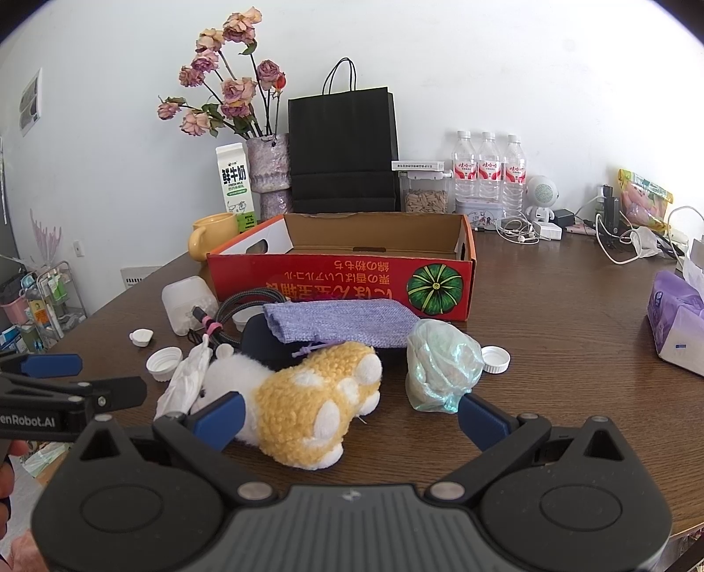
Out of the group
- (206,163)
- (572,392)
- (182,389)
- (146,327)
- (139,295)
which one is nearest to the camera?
(182,389)

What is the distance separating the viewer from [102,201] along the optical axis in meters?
1.049

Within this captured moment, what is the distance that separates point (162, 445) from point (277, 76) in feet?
2.469

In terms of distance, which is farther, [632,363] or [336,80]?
[336,80]

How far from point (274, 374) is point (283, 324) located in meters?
0.037

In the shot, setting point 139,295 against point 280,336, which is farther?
point 139,295

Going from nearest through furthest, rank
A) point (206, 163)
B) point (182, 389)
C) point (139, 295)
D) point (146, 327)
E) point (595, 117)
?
point (182, 389) < point (146, 327) < point (139, 295) < point (595, 117) < point (206, 163)

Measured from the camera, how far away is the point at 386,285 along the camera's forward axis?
0.342m

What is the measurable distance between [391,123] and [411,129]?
4.59 inches

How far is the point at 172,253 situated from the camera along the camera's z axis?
108.4 cm

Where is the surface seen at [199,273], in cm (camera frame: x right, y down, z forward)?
(-27.9, -8.1, 54.8)

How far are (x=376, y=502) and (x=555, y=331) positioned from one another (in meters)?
0.339

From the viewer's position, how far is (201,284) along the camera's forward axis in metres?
0.390

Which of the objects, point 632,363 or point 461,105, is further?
point 461,105

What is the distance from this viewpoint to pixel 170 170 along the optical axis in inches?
36.06

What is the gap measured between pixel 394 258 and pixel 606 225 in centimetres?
68.9

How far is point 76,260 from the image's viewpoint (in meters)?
1.279

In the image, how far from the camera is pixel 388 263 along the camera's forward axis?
328 millimetres

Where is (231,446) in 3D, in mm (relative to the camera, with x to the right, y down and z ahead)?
(-90, 96, 218)

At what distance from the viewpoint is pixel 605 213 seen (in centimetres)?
61.9

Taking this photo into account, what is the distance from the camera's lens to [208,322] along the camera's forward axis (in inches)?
12.54

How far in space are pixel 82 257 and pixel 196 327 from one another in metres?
1.546

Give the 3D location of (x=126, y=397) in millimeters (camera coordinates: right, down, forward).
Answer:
(-128, 45, 149)
